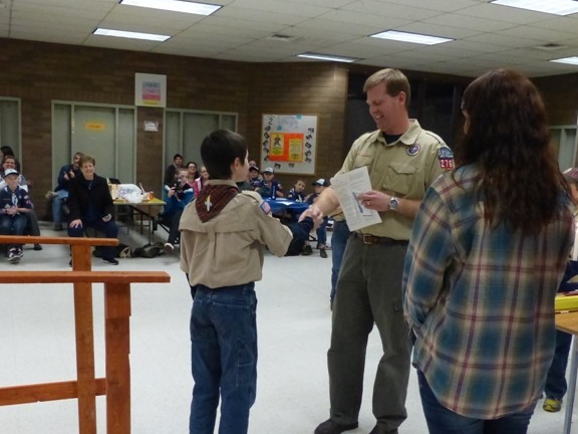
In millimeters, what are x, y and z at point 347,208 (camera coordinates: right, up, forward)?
(245, 34, 2468)

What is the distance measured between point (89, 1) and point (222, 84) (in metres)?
4.19

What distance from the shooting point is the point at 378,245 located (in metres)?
2.47

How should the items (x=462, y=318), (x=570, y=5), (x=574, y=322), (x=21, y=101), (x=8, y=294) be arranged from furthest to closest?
(x=21, y=101), (x=570, y=5), (x=8, y=294), (x=574, y=322), (x=462, y=318)

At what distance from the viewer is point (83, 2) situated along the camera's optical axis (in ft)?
22.6

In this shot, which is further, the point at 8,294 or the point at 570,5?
the point at 570,5

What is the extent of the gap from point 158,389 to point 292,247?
4.09 metres

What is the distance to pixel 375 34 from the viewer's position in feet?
27.2

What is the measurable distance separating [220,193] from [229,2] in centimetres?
523

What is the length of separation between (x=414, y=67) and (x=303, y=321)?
7824 mm

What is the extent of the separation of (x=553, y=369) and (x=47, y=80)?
8959 mm

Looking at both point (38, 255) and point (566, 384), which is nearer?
point (566, 384)

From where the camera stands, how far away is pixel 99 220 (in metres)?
6.71

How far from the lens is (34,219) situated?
23.2 feet

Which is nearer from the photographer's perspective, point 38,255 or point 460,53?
point 38,255

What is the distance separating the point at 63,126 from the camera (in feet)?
32.3

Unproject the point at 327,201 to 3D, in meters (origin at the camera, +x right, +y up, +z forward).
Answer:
(0.17, 0.07, 2.53)

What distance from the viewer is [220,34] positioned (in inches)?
336

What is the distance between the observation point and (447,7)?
672 cm

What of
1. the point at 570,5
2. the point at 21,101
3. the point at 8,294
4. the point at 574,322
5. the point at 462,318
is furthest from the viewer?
the point at 21,101

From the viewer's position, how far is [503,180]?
4.61 ft

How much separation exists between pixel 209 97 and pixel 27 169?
3.43 m

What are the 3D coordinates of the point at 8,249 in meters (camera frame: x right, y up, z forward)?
(-3.25, -0.38, 6.57)
